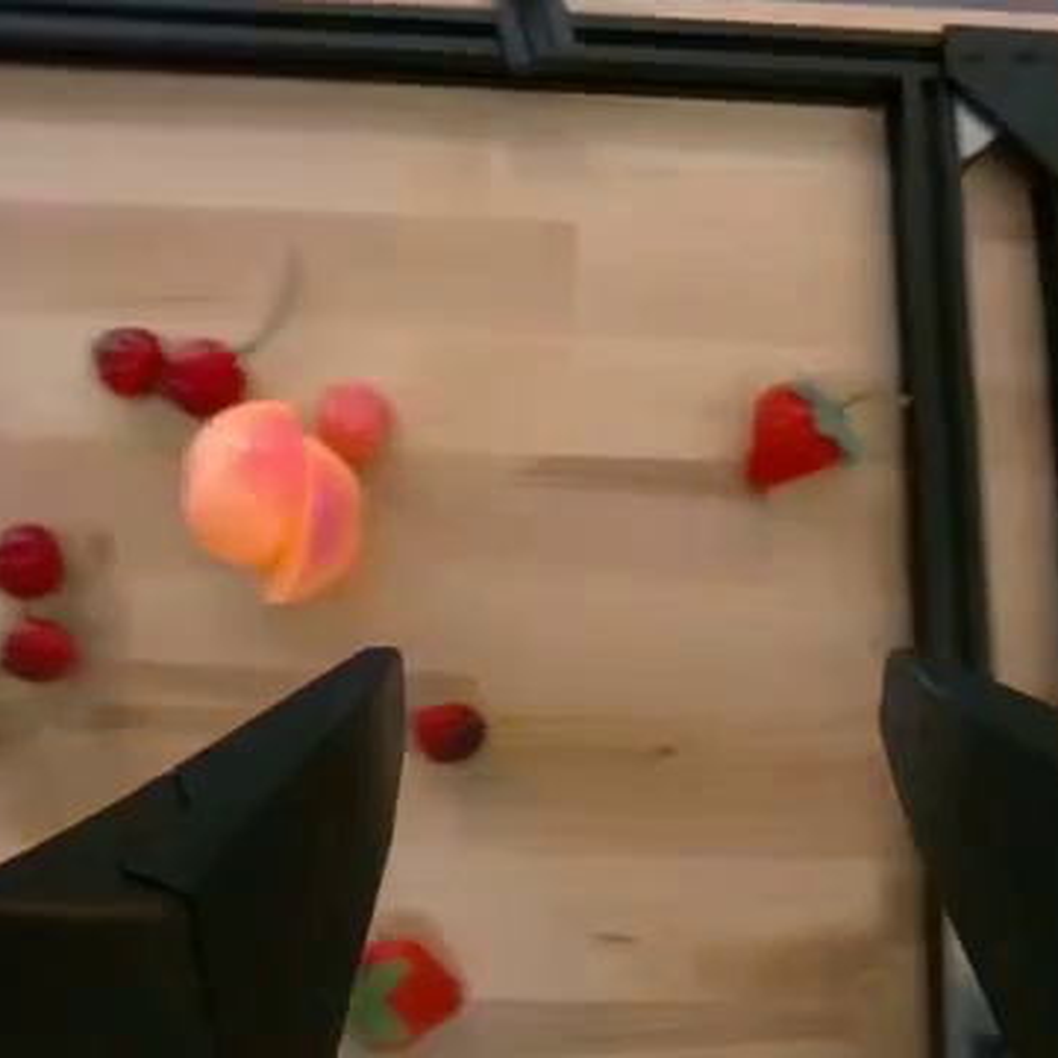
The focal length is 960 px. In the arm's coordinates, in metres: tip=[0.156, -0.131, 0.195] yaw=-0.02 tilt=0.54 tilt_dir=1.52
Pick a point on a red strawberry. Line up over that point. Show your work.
Red strawberry: at (803, 442)
Going straight down, the gripper lands at: (597, 704)
Gap right in the picture ≈ 0.066 m
Gap up in the picture ≈ 0.084 m
Picture right, in the arm's axes = (cos(yaw), sin(yaw)) = (cos(-0.02), sin(-0.02)) = (1.000, -0.020)
Picture up, in the arm's axes = (-sin(yaw), cos(yaw)) = (0.020, 1.000)
Move = gap right * picture right + gap up * picture up = 0.066 * (1.000, -0.020) + 0.084 * (0.020, 1.000) = (0.068, 0.083) m
Target = tip + move = (0.156, -0.131) + (0.068, 0.083) = (0.224, -0.048) m
Length of the move = sqrt(0.068^2 + 0.083^2) = 0.107 m
Lined up before the move (within 0.02 m)? 0.107 >= 0.02, so no
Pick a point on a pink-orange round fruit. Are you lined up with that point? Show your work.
Pink-orange round fruit: at (274, 495)
Going straight down, the gripper lands at: (597, 704)
Gap right in the picture ≈ -0.098 m
Gap up in the picture ≈ 0.060 m
Picture right, in the arm's axes = (cos(yaw), sin(yaw)) = (cos(-0.02), sin(-0.02)) = (1.000, -0.020)
Picture up, in the arm's axes = (-sin(yaw), cos(yaw)) = (0.020, 1.000)
Move = gap right * picture right + gap up * picture up = -0.098 * (1.000, -0.020) + 0.060 * (0.020, 1.000) = (-0.097, 0.062) m
Target = tip + move = (0.156, -0.131) + (-0.097, 0.062) = (0.059, -0.069) m
Length of the move = sqrt((-0.097)^2 + 0.062^2) = 0.115 m
Lined up (within 0.02 m)? 0.115 >= 0.02, so no
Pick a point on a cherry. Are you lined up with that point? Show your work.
Cherry: at (27, 553)
Going straight down, the gripper lands at: (597, 704)
Gap right in the picture ≈ -0.181 m
Gap up in the picture ≈ 0.044 m
Picture right, in the arm's axes = (cos(yaw), sin(yaw)) = (cos(-0.02), sin(-0.02)) = (1.000, -0.020)
Picture up, in the arm's axes = (-sin(yaw), cos(yaw)) = (0.020, 1.000)
Move = gap right * picture right + gap up * picture up = -0.181 * (1.000, -0.020) + 0.044 * (0.020, 1.000) = (-0.180, 0.048) m
Target = tip + move = (0.156, -0.131) + (-0.180, 0.048) = (-0.024, -0.083) m
Length of the move = sqrt((-0.180)^2 + 0.048^2) = 0.186 m
Lined up (within 0.02 m)? 0.186 >= 0.02, so no
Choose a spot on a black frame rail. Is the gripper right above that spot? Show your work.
Black frame rail: at (1027, 74)
Going straight down, the gripper lands at: (597, 704)
Gap right in the picture ≈ 0.153 m
Gap up in the picture ≈ 0.223 m
Picture right, in the arm's axes = (cos(yaw), sin(yaw)) = (cos(-0.02), sin(-0.02)) = (1.000, -0.020)
Picture up, in the arm's axes = (-sin(yaw), cos(yaw)) = (0.020, 1.000)
Move = gap right * picture right + gap up * picture up = 0.153 * (1.000, -0.020) + 0.223 * (0.020, 1.000) = (0.157, 0.220) m
Target = tip + move = (0.156, -0.131) + (0.157, 0.220) = (0.313, 0.089) m
Length of the move = sqrt(0.157^2 + 0.220^2) = 0.270 m
Lined up (within 0.02 m)? 0.270 >= 0.02, so no
